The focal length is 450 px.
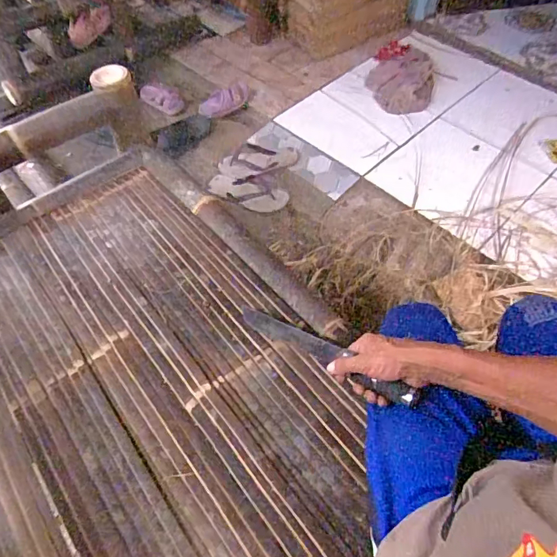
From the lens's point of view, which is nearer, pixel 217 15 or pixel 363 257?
pixel 363 257

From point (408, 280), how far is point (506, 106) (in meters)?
0.75

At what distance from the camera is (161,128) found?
147.7cm

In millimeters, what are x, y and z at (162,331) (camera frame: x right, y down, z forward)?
(-198, 90, 767)

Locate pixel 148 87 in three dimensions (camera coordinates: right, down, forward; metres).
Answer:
(-0.469, -0.689, 1.614)

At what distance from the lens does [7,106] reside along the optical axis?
1484 millimetres

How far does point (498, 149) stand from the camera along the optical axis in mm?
1392

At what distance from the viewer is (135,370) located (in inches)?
28.54

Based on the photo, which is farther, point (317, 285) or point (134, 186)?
point (317, 285)

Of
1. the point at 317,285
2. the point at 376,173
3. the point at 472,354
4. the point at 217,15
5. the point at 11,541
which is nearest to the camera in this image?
the point at 472,354

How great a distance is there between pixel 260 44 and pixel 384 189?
2.953 feet

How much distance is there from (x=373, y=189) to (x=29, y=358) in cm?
101.5

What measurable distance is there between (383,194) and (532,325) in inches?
28.76

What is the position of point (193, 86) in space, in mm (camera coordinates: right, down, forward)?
(-319, -722, 1686)

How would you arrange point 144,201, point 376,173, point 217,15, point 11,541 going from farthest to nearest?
1. point 217,15
2. point 376,173
3. point 144,201
4. point 11,541

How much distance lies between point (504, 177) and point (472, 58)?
0.61 meters

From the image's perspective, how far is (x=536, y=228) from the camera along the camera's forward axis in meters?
1.21

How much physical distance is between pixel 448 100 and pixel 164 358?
131.4 cm

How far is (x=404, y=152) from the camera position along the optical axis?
137.9cm

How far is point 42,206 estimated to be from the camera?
3.112 ft

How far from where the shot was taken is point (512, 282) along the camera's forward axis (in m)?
1.09

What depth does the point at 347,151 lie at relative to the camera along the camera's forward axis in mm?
1430

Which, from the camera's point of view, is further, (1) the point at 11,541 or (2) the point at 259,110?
(2) the point at 259,110
